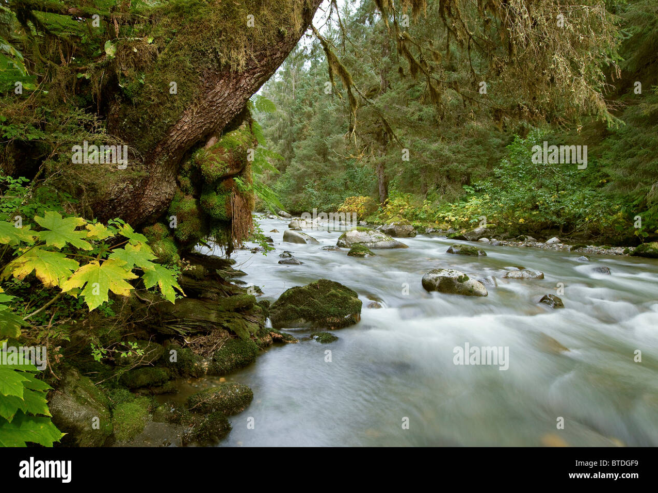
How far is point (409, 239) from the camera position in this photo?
14511 millimetres

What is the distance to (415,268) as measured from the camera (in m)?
8.74

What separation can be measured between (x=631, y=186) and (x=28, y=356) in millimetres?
12933

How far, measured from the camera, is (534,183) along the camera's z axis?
43.4ft

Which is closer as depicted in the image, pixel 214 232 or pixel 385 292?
pixel 214 232

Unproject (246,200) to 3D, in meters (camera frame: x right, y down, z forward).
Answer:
(-1.04, -0.57, 4.04)

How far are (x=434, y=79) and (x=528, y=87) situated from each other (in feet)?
6.13

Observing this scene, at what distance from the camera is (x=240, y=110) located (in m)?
3.76

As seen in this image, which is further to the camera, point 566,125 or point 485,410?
point 566,125

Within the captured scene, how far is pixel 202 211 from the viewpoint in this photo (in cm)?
391

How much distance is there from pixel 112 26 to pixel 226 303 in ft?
10.5

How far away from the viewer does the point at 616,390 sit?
374cm

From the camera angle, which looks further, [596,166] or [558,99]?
[596,166]

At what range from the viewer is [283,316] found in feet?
16.1

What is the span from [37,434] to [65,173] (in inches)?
87.0

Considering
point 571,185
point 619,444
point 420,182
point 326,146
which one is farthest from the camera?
point 326,146

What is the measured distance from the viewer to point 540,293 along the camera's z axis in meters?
6.60

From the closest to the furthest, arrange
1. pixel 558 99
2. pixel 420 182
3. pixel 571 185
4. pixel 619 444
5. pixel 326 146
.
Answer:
pixel 619 444 < pixel 558 99 < pixel 571 185 < pixel 420 182 < pixel 326 146

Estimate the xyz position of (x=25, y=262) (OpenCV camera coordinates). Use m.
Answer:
(-1.92, 0.10, 2.03)

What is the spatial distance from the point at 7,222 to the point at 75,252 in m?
0.50

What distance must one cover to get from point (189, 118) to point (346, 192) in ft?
78.9

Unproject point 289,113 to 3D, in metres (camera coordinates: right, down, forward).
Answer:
(-3.99, -13.56, 32.66)

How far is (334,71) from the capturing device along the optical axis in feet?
19.7
